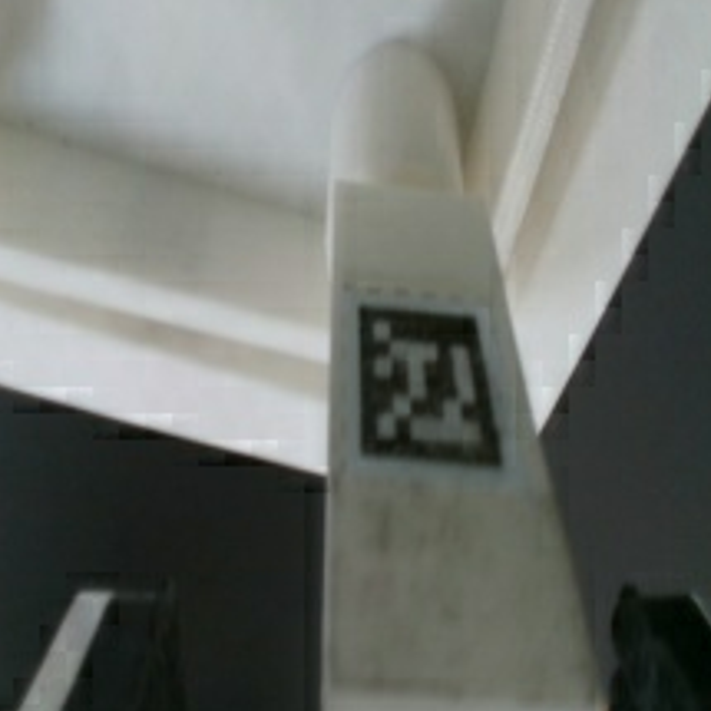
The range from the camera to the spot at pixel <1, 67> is 5 in.
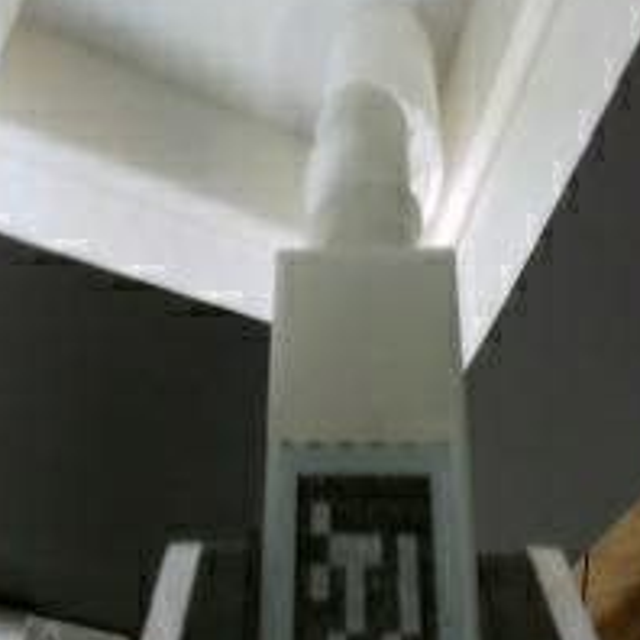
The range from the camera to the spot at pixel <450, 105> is 6 in.
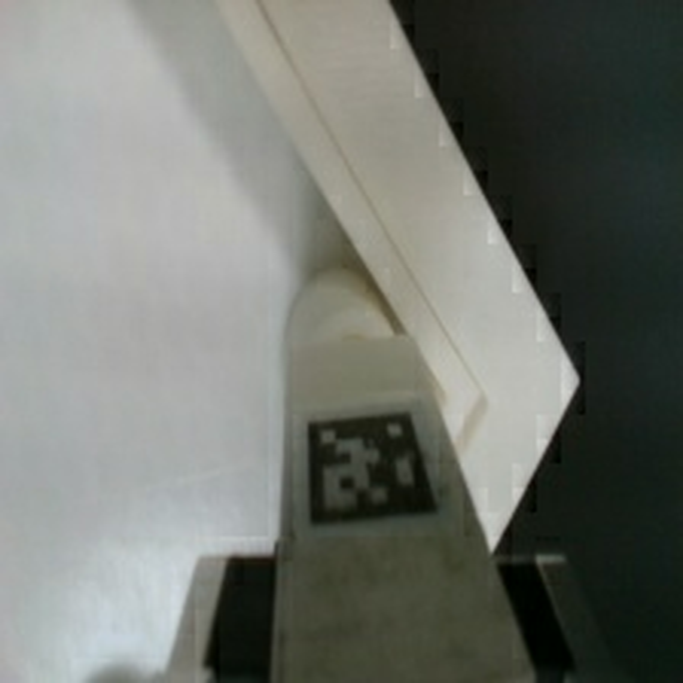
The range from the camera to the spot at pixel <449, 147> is 5 in.
